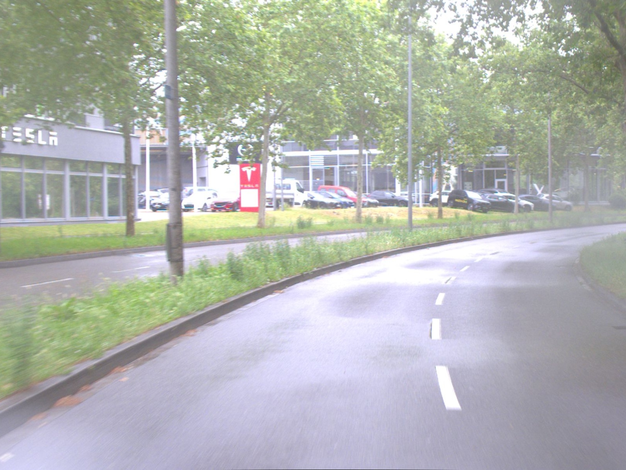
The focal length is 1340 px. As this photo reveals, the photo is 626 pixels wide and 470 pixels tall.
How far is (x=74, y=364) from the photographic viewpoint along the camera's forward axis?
10.9 metres

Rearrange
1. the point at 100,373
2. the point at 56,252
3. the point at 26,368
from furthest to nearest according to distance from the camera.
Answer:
1. the point at 56,252
2. the point at 100,373
3. the point at 26,368

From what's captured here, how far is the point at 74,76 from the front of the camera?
3913cm

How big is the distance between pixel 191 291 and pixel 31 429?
9181 mm

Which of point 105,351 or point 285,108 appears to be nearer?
point 105,351

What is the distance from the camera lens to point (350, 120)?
74.2 meters

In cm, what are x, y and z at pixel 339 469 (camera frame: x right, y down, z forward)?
(15, 135, 776)

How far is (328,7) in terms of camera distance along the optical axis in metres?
60.0

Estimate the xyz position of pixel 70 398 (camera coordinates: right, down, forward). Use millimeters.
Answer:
(-1857, 1242, 10282)

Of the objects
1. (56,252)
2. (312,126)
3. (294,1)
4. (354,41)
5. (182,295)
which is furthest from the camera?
(312,126)

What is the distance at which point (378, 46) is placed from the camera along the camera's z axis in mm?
65369

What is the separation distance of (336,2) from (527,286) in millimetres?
35863

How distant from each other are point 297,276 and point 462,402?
51.7ft

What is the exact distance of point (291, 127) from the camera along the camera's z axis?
68.7 m

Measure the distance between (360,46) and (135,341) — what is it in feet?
167

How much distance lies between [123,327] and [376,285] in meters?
12.5

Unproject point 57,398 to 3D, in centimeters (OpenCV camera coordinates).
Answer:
(-190, 121, 1002)

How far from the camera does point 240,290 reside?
21103 millimetres

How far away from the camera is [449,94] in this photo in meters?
79.2

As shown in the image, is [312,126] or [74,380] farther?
[312,126]

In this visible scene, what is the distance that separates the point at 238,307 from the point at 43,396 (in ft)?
33.5

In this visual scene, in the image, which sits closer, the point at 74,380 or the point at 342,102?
the point at 74,380

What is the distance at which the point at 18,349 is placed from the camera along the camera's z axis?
1120 cm
